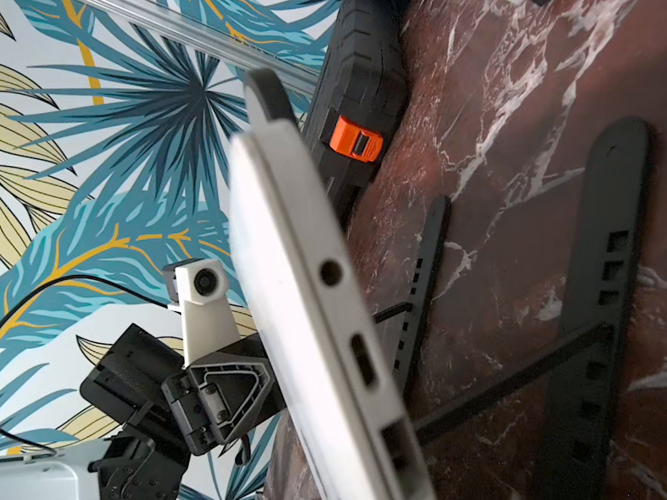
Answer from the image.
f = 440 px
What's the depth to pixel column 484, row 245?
It's about 25.3 cm away.

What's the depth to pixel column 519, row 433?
It's about 18.0 cm away.

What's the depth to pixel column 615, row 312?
It's about 14.2 cm away.

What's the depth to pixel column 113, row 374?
It's about 42.7 cm away.

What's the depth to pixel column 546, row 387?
It's about 17.2 cm away.

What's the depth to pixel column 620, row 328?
It's about 13.9 cm away.

